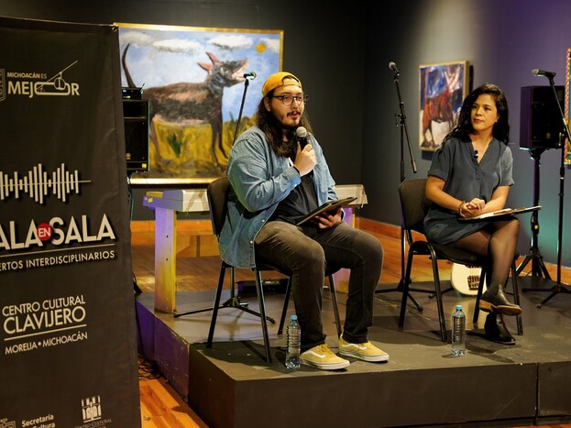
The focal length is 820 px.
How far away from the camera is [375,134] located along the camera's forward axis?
9341mm

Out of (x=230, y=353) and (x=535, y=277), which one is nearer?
(x=230, y=353)

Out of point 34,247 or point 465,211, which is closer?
point 34,247

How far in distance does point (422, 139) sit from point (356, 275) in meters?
5.00

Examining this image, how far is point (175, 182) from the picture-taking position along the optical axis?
344 inches

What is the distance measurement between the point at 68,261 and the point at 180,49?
6540 millimetres

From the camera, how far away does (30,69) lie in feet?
7.54

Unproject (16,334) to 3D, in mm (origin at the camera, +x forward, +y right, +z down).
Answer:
(2304, -755, 337)

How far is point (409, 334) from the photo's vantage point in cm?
408

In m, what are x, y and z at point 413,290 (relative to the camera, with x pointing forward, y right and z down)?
(5.06, 0.78, 0.47)

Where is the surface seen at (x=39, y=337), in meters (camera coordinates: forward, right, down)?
(2.35, -0.70, 0.35)

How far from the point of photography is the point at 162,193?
462 centimetres

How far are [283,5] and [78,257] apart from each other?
706 cm

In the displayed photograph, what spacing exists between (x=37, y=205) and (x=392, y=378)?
67.8 inches

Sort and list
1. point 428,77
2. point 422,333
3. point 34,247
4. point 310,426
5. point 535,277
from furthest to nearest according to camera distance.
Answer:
point 428,77 > point 535,277 > point 422,333 > point 310,426 > point 34,247

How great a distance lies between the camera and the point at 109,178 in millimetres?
2467

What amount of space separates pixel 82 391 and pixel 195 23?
678 centimetres

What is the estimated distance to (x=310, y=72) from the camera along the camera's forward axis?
9.24m

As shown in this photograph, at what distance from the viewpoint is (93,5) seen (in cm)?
831

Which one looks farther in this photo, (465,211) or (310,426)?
(465,211)

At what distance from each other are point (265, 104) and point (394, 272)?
3211 millimetres

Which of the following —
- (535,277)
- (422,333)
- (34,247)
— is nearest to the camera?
(34,247)

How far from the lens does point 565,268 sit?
21.1 ft
